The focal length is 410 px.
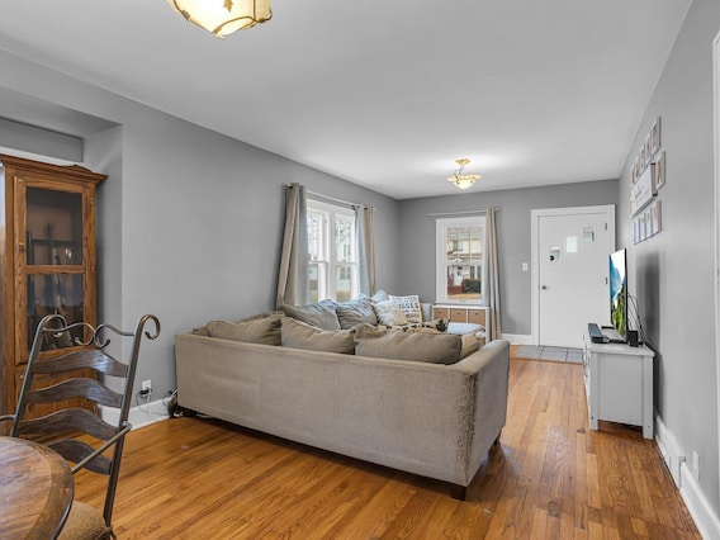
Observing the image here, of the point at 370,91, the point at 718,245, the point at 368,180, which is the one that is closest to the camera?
the point at 718,245

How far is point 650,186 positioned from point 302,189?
321 cm

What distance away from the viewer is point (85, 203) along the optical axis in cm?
296

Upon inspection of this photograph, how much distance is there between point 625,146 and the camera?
13.7 feet

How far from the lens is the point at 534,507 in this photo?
202cm

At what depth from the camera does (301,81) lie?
275cm

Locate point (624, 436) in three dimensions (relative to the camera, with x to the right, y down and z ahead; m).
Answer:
(1.85, 1.17, 2.86)

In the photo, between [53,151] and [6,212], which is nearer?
[6,212]

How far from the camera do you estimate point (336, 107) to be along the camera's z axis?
3168mm

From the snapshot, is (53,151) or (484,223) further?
(484,223)

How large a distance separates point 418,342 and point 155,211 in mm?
2293

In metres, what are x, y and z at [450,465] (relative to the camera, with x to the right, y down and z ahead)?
(0.46, 0.99, 2.08)

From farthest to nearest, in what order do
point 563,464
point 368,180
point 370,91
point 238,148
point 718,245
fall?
point 368,180
point 238,148
point 370,91
point 563,464
point 718,245

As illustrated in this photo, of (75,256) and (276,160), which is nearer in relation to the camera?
(75,256)

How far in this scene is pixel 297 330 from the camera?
2.77 m

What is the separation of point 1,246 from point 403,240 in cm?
558

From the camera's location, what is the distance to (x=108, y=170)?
308 centimetres

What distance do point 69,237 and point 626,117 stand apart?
441cm

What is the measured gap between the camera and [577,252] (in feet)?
19.3

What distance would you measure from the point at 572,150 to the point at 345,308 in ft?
9.87

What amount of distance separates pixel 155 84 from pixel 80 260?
4.41ft

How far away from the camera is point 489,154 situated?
441 centimetres

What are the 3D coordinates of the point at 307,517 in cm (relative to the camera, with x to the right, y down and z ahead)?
(-25, 118, 196)
